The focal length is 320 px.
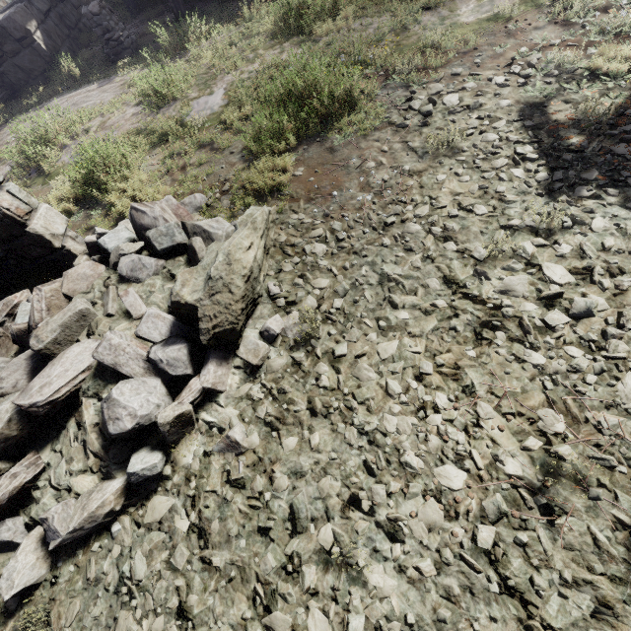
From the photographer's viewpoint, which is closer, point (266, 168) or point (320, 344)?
point (320, 344)

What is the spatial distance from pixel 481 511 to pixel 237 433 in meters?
2.21

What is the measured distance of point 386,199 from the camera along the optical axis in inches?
160

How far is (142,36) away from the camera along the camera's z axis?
33.6 ft

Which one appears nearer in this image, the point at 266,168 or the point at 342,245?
the point at 342,245

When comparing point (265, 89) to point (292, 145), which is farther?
point (265, 89)

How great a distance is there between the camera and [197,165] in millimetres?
5621

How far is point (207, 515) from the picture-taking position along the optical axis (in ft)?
9.73

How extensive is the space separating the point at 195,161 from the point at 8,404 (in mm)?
4607

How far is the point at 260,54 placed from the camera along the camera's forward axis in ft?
23.1

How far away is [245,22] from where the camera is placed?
320 inches

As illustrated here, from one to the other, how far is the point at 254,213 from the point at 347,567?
3.62 m

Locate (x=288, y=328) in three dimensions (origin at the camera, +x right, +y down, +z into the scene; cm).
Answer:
(-31, 15, 357)

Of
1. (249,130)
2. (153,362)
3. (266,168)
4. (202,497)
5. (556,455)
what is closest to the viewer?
(556,455)

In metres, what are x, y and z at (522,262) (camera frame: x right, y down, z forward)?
(2.13, -0.54, 3.25)

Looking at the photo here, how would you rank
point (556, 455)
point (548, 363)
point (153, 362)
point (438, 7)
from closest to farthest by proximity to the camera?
point (556, 455)
point (548, 363)
point (153, 362)
point (438, 7)

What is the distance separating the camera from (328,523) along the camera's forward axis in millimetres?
2676

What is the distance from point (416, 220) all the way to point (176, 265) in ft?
10.1

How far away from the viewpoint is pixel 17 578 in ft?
9.65

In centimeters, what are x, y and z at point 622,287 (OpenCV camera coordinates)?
(279, -26, 286)

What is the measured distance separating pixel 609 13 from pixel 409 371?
5920 mm

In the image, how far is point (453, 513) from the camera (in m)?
2.48

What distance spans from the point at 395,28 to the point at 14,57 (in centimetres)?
1189
